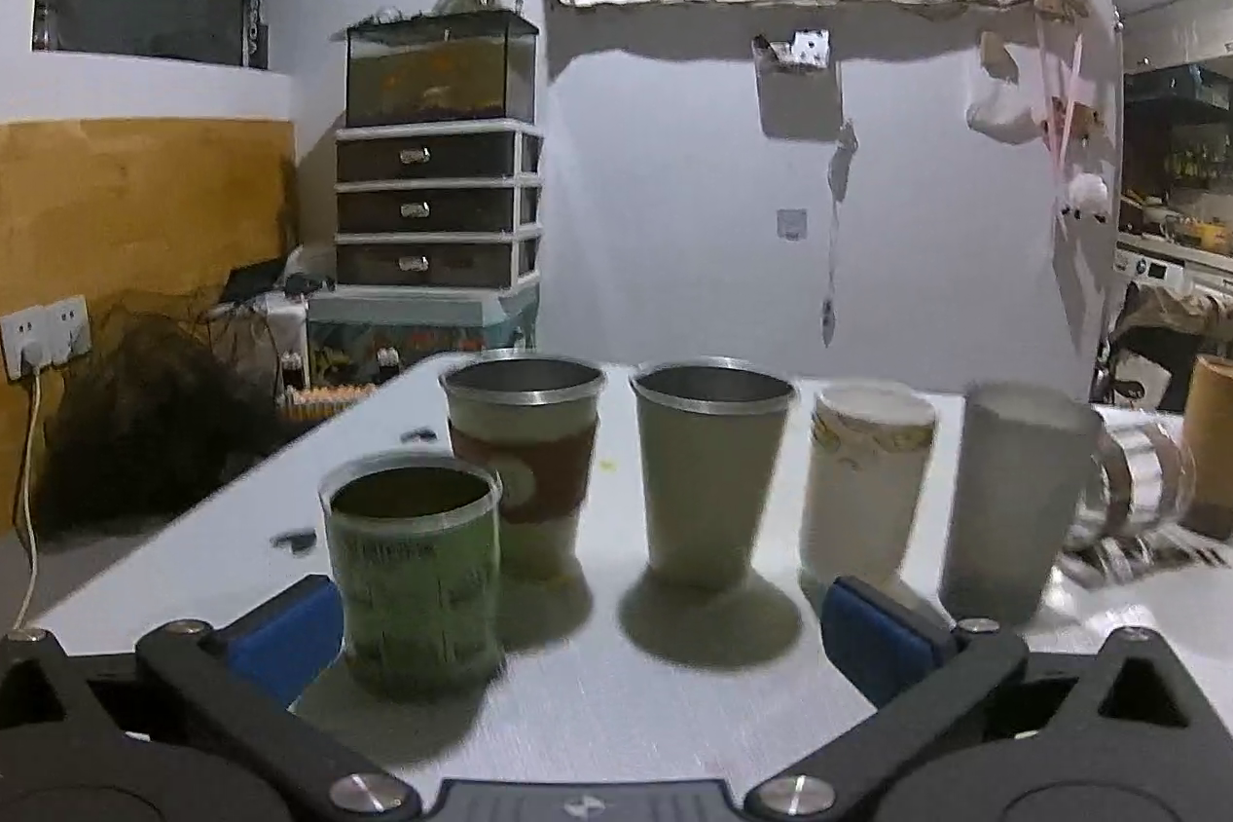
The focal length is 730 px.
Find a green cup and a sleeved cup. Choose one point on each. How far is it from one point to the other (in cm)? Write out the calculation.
Green cup: pixel (417, 579), depth ~ 26.5 cm
Sleeved cup: pixel (524, 458), depth ~ 34.3 cm
Offset across the image ~ 5.4 cm
Depth offset = 34.3 - 26.5 = 7.8 cm
Straight-line distance = sqrt(offset across the image**2 + depth offset**2) = sqrt(5.4**2 + 7.8**2) = 9.5 cm
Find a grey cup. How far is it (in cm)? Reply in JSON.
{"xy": [1013, 502], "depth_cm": 29.8}
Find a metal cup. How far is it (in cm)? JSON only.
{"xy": [708, 472], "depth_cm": 33.8}
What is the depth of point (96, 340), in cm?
92.0
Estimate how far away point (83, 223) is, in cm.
87.6
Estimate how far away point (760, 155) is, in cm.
122.5
